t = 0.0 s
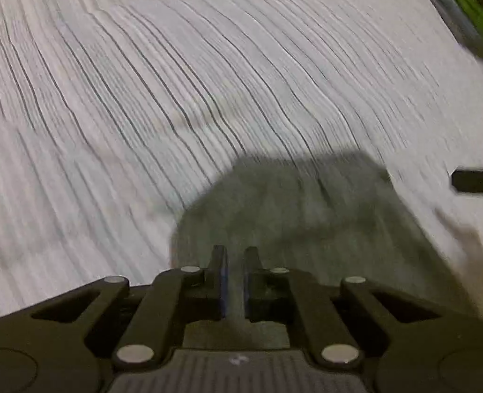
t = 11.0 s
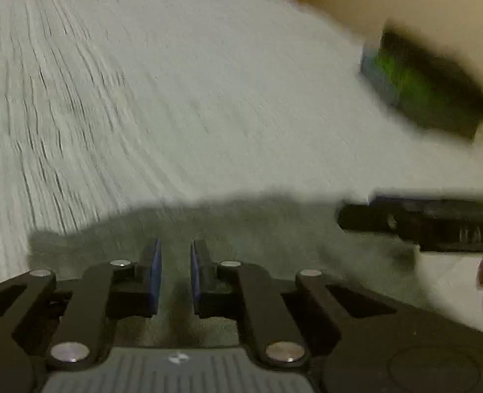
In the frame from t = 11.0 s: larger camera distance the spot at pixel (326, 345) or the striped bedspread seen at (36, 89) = the striped bedspread seen at (36, 89)
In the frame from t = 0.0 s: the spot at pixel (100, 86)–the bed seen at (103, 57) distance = 36mm
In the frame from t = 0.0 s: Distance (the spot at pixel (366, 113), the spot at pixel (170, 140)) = 216mm
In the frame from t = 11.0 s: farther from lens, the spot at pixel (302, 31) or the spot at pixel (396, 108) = the spot at pixel (302, 31)
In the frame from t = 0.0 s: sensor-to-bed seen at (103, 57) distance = 283mm
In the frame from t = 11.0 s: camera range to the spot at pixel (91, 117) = 308mm
